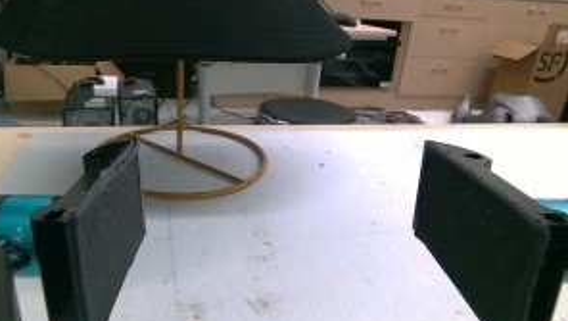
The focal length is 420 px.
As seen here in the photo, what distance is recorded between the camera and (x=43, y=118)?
7.370 feet

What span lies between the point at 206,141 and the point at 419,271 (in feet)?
0.793

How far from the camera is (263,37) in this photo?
9.25 inches

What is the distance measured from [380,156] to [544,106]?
2.506 meters

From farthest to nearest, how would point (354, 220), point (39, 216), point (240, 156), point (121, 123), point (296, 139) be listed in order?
1. point (121, 123)
2. point (296, 139)
3. point (240, 156)
4. point (354, 220)
5. point (39, 216)

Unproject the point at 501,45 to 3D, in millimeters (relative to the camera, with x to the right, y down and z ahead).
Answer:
(1539, -824, 3105)

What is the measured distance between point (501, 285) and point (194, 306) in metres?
0.168

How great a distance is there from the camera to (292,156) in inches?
16.26

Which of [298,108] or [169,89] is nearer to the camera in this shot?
[298,108]

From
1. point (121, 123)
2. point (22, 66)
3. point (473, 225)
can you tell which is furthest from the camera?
point (22, 66)

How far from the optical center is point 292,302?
0.741 feet

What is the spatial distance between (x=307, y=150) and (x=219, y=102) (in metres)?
1.955

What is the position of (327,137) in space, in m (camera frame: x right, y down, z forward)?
(0.047, -0.026, 0.473)

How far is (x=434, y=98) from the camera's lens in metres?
3.175

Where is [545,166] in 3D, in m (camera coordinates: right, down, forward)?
(0.264, 0.005, 0.452)

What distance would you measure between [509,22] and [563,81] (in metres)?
0.558

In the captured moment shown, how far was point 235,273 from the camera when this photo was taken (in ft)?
0.790

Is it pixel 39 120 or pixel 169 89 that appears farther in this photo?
pixel 169 89

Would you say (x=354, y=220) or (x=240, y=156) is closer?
(x=354, y=220)

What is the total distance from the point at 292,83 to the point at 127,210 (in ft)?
7.041

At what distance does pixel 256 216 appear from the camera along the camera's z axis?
30.3 centimetres

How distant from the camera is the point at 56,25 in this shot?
0.212 m

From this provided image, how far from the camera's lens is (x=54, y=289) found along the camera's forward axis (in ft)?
0.220
